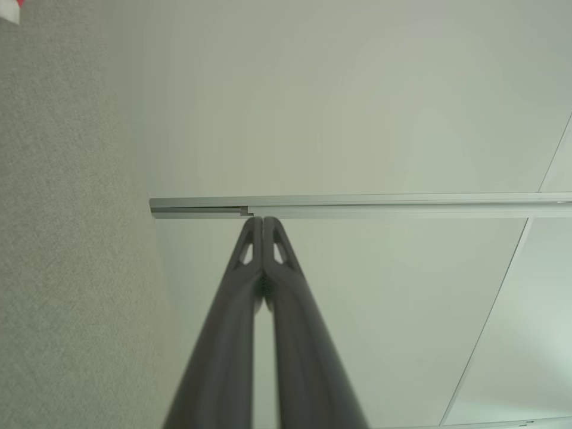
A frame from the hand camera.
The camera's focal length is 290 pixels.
true distance the spot at (x=15, y=251) to the spot at (x=80, y=402) ... 143 millimetres
real distance the spot at (x=118, y=98) to the spot at (x=367, y=126) ... 524 millimetres
range to the spot at (x=367, y=126) ... 672 millimetres
straight-line distance the spot at (x=478, y=103) to the spot at (x=452, y=257) ... 426 millimetres
